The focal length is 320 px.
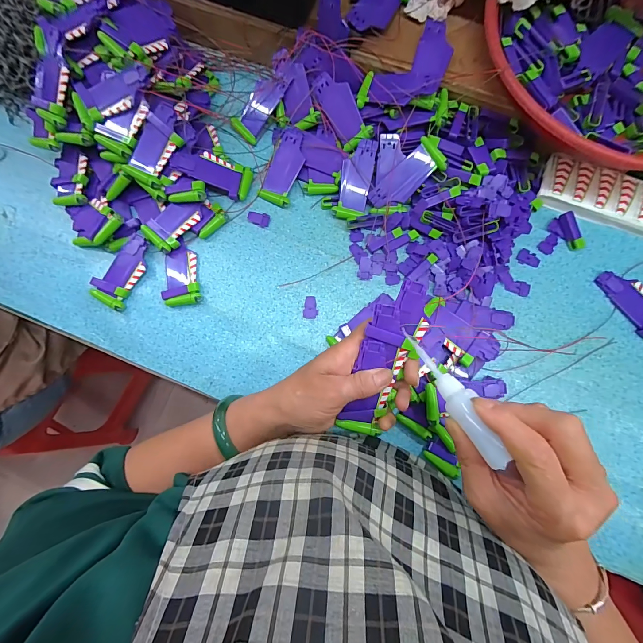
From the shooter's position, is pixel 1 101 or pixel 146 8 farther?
pixel 1 101

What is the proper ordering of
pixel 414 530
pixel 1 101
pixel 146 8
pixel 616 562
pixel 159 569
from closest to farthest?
pixel 159 569, pixel 414 530, pixel 616 562, pixel 146 8, pixel 1 101

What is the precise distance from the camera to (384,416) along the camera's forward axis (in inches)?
10.87

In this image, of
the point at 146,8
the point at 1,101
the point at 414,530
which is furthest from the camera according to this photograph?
the point at 1,101

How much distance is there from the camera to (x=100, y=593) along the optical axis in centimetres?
15.3

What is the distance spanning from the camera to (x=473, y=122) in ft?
1.179

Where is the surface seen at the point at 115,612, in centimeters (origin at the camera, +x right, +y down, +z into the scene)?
(-9.5, 13.5, 14.6)

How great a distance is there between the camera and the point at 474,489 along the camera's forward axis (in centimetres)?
21.1

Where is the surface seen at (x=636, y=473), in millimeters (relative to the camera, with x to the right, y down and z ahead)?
(340, 164, 340)

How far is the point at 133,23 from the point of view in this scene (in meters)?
0.359

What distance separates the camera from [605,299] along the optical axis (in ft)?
1.201

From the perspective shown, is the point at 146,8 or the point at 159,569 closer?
the point at 159,569

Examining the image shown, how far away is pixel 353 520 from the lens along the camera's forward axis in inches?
6.94

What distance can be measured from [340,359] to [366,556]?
138 mm

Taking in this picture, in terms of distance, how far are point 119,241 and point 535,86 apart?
484mm

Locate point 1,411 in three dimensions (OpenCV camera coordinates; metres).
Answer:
(-0.569, 0.161, 0.561)

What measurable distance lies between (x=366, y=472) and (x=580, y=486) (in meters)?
0.124

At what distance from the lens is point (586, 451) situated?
0.564 feet

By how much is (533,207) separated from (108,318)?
0.525 m

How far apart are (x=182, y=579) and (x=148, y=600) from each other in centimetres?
1.6

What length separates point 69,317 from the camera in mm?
383

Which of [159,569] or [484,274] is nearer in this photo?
[159,569]

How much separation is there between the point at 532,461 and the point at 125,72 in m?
0.504
